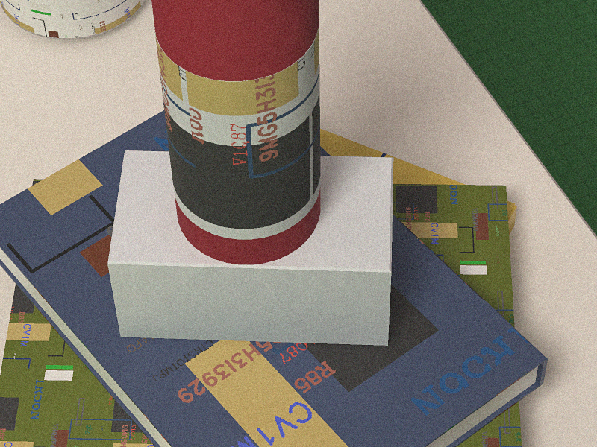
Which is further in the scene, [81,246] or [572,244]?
[572,244]

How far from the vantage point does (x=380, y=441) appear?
0.60 meters

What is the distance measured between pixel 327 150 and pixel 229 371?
141mm

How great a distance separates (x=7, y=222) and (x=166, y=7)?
188mm

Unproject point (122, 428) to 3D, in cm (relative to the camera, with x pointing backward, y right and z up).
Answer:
(-62.7, -6.7, -7.8)

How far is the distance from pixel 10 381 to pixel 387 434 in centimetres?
15.0

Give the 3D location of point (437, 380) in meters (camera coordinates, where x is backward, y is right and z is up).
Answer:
(-0.617, 0.052, -0.059)

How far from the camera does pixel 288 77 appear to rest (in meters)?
0.52

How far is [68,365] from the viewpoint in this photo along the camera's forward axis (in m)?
0.65

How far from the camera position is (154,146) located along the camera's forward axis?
27.20 inches

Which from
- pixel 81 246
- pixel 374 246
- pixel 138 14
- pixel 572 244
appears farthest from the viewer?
pixel 138 14

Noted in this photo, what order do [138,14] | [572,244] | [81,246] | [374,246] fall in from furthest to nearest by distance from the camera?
[138,14]
[572,244]
[81,246]
[374,246]

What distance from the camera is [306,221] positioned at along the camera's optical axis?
0.59 meters

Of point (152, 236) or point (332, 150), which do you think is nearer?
point (152, 236)

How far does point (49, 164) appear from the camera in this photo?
742 mm

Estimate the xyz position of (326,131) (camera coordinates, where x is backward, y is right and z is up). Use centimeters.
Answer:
(-73.1, 1.2, 4.1)

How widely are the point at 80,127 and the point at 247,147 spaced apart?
0.754 feet

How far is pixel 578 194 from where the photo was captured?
1679 millimetres

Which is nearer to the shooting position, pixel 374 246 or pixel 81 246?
pixel 374 246

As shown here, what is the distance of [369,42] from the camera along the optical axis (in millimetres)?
786

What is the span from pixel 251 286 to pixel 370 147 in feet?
0.47

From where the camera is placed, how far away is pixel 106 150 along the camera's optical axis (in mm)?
690

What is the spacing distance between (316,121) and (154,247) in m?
0.08
